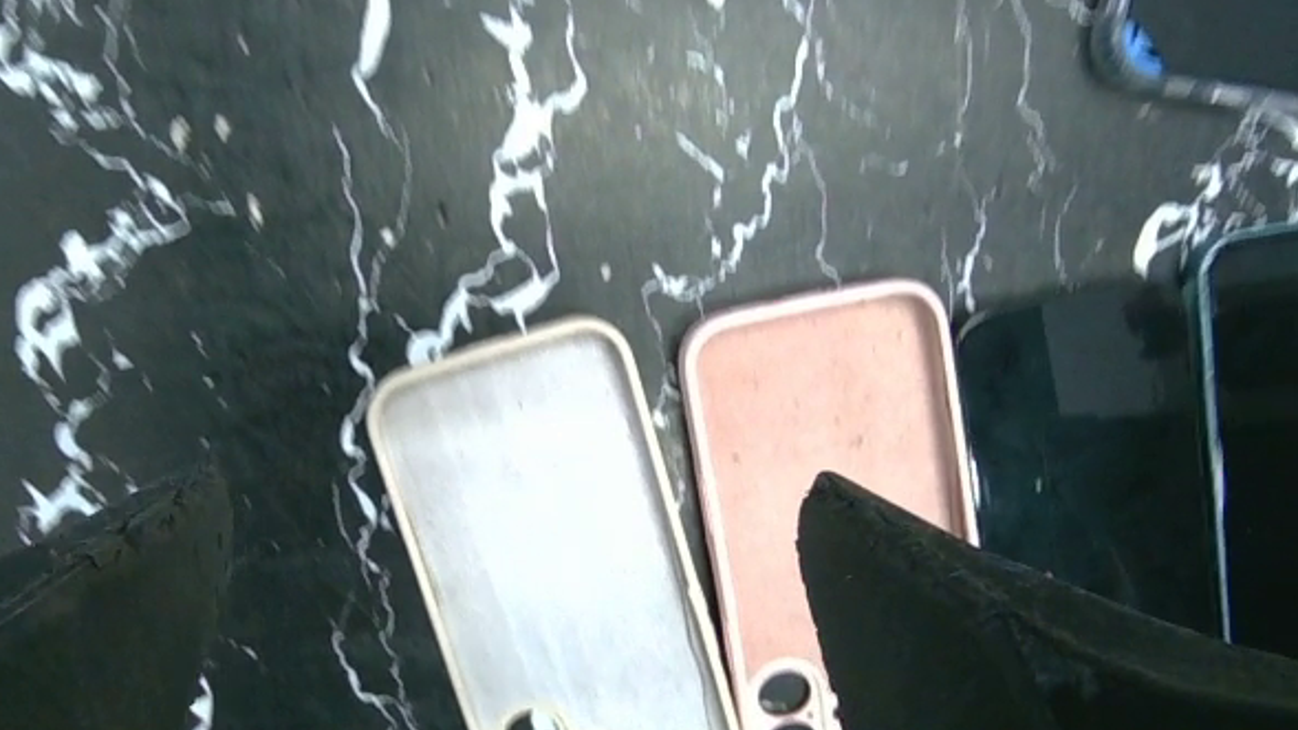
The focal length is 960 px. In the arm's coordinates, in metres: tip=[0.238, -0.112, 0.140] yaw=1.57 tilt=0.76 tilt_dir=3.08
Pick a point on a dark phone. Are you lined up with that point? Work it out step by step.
Dark phone: at (1078, 387)
Spot straight below the gripper: (495, 390)
Error right in the image ≈ 0.169 m
Error up in the image ≈ 0.000 m
Image right, in the arm's axes = (cos(yaw), sin(yaw)) = (cos(1.57), sin(1.57)) = (0.001, 1.000)
Image up, in the arm's axes = (-sin(yaw), cos(yaw)) = (-1.000, 0.001)
Move = error right × image right + error up × image up = 0.169 × (0.001, 1.000) + 0.000 × (-1.000, 0.001) = (0.000, 0.169) m
Target = tip + move = (0.238, -0.112) + (0.000, 0.169) = (0.238, 0.057) m
Length of the move = √(0.000² + 0.169²) = 0.169 m
Lined up (within 0.02 m)? 0.169 ≥ 0.02, so no
